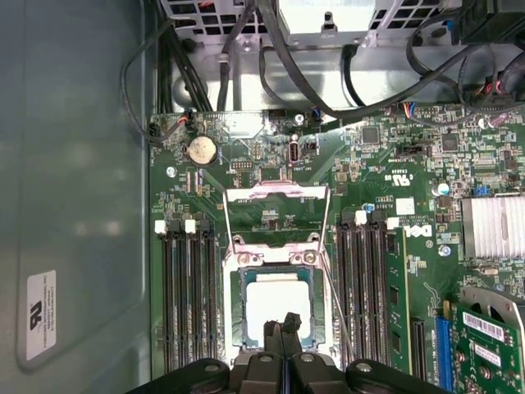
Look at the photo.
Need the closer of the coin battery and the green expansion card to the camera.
the green expansion card
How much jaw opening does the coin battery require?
22 mm
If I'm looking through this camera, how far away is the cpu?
225 mm
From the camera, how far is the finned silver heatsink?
227 mm
